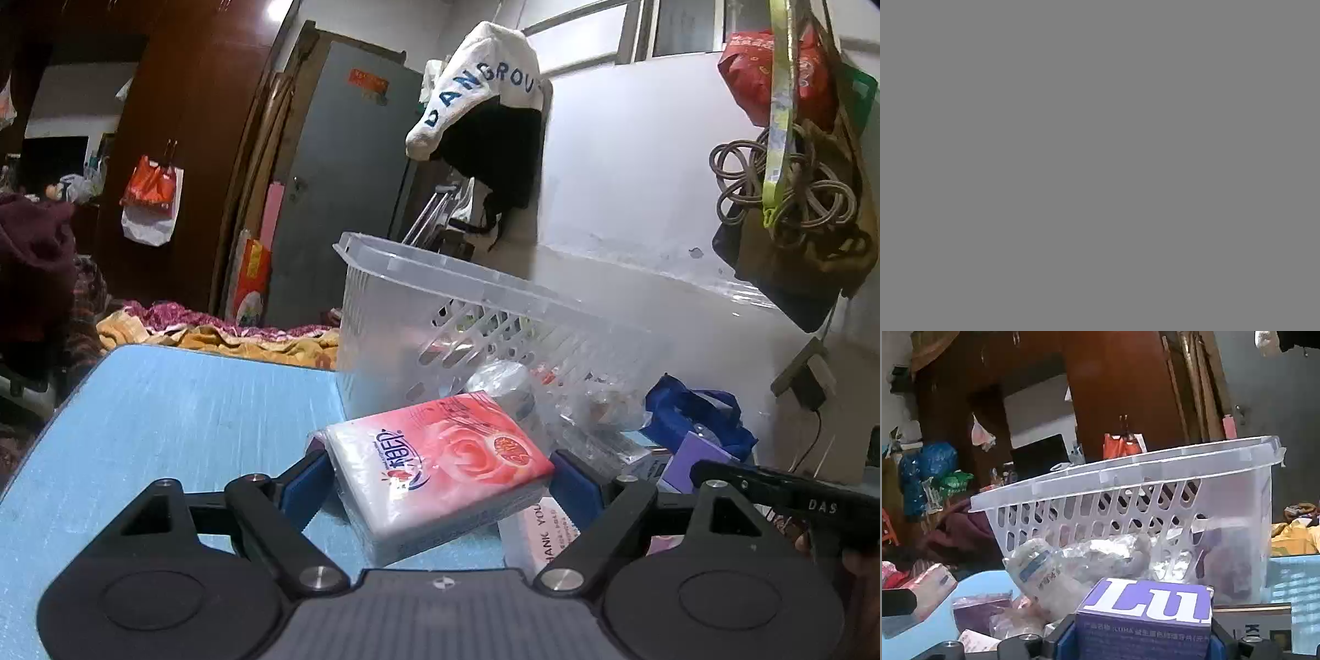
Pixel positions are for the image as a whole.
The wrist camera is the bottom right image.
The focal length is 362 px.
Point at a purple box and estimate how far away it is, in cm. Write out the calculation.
Pixel: (1147, 640)
Edges: (1077, 631), (1208, 646)
Apparent span = √((1208 − 1077)² + (646 − 631)²) = 132 px
Actual span ≈ 4.5 cm
Distance = focal length × actual span ÷ apparent span = 362 × 4.5 ÷ 132 = 12.3 cm
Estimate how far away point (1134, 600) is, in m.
0.13
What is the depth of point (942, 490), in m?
2.90
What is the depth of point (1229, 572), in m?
0.26
